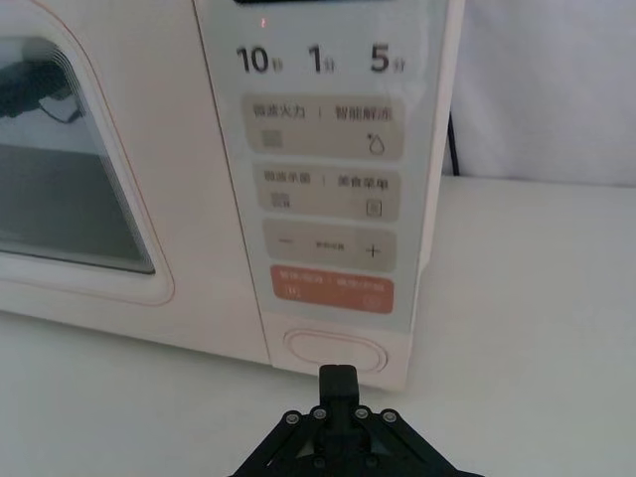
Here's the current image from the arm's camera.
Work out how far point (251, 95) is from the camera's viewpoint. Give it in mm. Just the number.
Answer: 137
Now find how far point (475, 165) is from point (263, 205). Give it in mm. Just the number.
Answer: 341
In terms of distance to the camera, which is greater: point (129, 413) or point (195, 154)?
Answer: point (129, 413)
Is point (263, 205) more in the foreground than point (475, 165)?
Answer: yes
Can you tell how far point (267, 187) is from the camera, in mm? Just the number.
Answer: 159
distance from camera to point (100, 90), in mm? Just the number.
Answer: 154
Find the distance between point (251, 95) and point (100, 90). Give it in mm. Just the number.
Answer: 66
